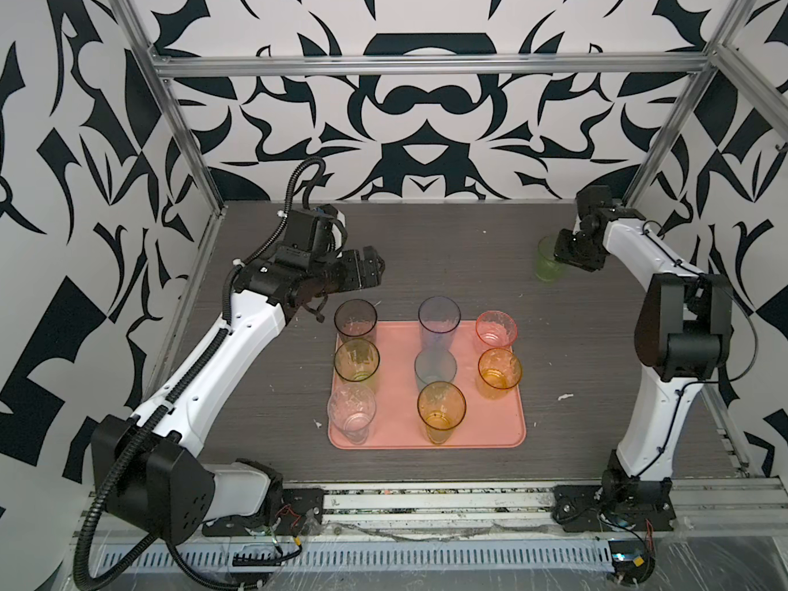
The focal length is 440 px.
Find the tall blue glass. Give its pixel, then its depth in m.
(438, 316), 0.860 m
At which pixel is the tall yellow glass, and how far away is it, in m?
(439, 412), 0.852 m
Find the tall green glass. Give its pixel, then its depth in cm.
(355, 355), 85.0 cm
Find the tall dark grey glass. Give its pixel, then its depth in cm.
(352, 317), 86.1 cm
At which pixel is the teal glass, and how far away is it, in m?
(430, 366), 0.872 m
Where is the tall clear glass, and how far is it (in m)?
(352, 413), 0.851 m
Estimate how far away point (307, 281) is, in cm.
57.6
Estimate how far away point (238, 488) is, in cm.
57.7
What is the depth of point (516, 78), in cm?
101.3
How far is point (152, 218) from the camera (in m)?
0.989
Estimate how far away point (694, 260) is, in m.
1.020
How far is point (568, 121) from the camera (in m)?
1.098
